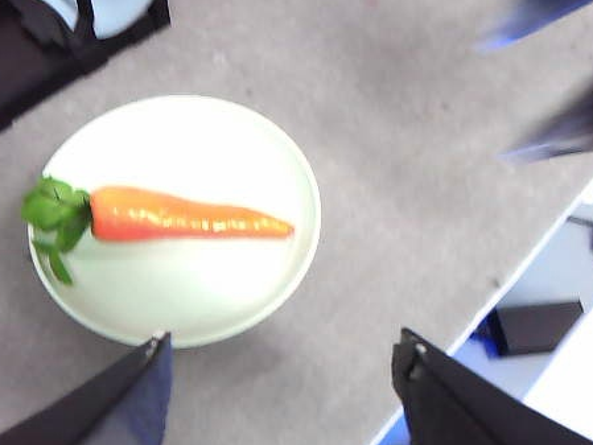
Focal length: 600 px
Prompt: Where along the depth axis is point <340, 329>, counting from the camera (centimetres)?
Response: 40.7 cm

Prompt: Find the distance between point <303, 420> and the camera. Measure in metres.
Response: 0.377 m

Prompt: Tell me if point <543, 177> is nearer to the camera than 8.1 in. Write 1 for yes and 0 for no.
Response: 0

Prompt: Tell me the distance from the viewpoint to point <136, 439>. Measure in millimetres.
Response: 106 mm

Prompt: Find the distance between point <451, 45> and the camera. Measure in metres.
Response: 0.537 m

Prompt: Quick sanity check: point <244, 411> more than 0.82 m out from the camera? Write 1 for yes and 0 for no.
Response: 0

